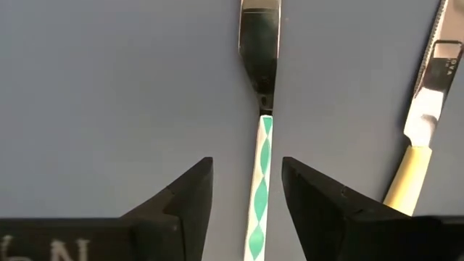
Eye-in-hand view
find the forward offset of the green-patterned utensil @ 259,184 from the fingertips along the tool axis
The green-patterned utensil @ 259,184: 0.024m.
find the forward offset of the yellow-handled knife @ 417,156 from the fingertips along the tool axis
The yellow-handled knife @ 417,156: 0.019m.
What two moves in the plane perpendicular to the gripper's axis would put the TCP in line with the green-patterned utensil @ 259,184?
It's 0.007m right and 0.025m down in the gripper's frame.
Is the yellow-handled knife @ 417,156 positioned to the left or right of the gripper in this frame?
It's right for the yellow-handled knife @ 417,156.
